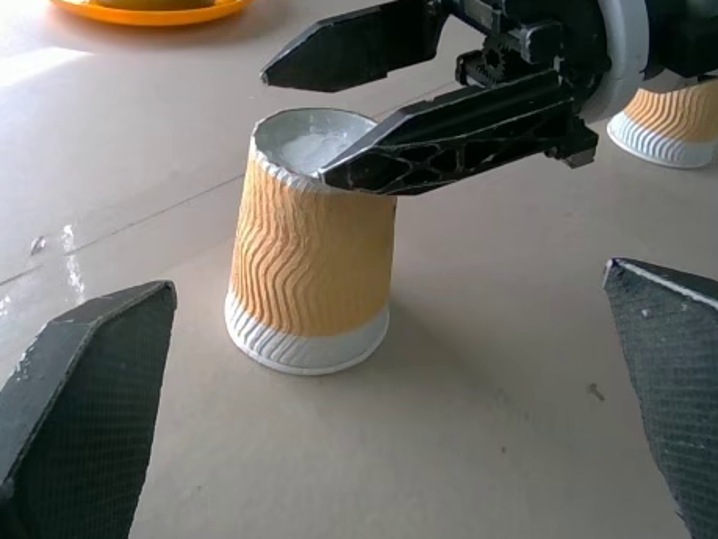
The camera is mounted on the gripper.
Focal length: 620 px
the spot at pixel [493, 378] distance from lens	0.26 m
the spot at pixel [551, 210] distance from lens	0.36 m
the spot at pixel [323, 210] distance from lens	0.21 m
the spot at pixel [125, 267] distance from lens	0.28 m
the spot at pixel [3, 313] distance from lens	0.25 m
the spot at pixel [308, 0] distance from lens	0.58 m
